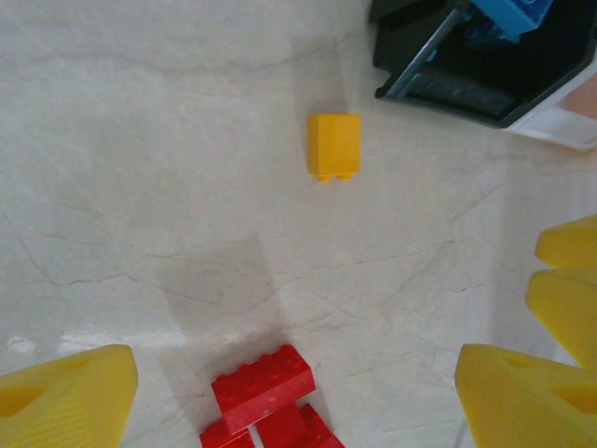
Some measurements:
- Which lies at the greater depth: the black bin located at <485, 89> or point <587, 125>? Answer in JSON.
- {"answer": "point <587, 125>"}
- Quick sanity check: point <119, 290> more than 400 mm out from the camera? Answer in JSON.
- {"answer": false}
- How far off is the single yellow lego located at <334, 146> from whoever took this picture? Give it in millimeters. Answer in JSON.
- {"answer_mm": 234}
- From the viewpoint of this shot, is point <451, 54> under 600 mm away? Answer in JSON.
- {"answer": true}
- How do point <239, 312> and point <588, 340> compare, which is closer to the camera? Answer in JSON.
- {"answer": "point <588, 340>"}
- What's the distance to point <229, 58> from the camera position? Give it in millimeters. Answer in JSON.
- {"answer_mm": 211}
